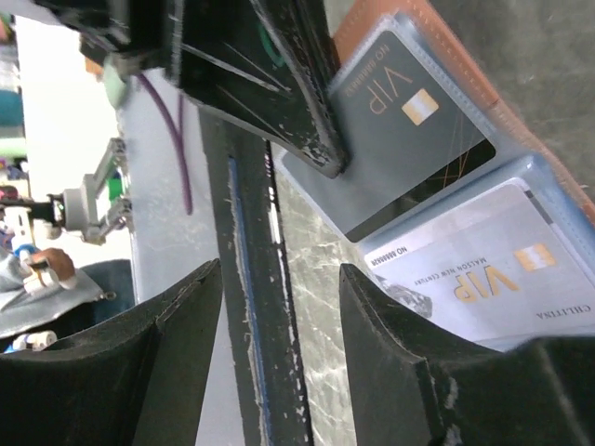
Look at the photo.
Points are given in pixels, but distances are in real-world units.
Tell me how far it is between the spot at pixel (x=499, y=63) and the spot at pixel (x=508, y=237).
Approximately 9 cm
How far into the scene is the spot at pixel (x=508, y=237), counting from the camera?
Approximately 14 cm
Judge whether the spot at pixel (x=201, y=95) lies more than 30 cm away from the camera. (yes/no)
No
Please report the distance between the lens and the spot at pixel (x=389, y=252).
Approximately 18 cm
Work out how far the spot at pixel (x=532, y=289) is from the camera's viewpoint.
Approximately 14 cm
